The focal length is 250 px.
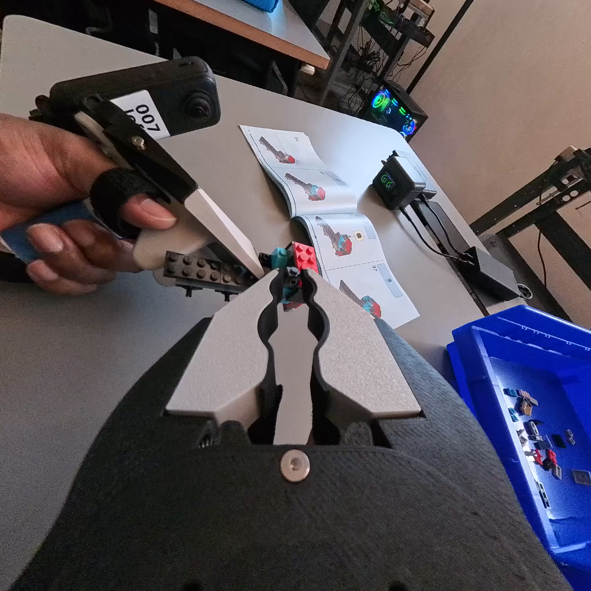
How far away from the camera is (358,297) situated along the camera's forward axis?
32.2 centimetres

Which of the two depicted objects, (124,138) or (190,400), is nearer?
(190,400)

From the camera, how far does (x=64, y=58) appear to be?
1.023ft

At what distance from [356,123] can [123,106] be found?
0.57 m

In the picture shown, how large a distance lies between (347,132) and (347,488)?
2.135 feet

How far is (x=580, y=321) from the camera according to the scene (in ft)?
6.21

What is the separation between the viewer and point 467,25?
7.071 ft

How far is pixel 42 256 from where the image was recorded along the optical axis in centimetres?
14.9

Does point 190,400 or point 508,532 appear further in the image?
point 190,400

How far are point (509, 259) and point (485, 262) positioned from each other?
69.01 inches

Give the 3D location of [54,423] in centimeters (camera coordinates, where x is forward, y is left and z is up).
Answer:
(15.9, 15.4, -8.2)

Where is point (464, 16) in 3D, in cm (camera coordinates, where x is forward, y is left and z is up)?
(216.3, -147.8, 243.6)

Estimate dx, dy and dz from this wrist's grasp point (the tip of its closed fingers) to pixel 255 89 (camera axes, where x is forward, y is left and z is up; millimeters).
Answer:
(320, 76, 378)

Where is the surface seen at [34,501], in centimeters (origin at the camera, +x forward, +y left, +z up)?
(14.1, 14.8, -11.7)

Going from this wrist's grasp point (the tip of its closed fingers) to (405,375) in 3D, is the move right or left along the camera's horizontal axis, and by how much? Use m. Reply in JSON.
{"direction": "right", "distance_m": 0.035}

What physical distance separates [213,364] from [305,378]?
17.9cm

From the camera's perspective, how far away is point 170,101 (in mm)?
190

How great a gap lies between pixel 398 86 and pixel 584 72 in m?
1.22

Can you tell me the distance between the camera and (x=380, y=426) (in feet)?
0.20

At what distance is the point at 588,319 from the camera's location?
1.85m

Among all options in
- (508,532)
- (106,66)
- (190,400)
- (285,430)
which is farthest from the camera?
(106,66)

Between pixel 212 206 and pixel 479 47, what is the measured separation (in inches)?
129.40

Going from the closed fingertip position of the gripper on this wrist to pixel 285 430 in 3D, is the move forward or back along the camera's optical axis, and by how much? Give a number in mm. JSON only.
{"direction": "forward", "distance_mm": 59}

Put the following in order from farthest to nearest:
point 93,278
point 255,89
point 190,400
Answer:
point 255,89 > point 93,278 > point 190,400

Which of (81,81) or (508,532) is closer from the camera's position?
(508,532)

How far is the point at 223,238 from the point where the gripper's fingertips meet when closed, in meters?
0.05

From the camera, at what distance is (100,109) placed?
0.15 metres
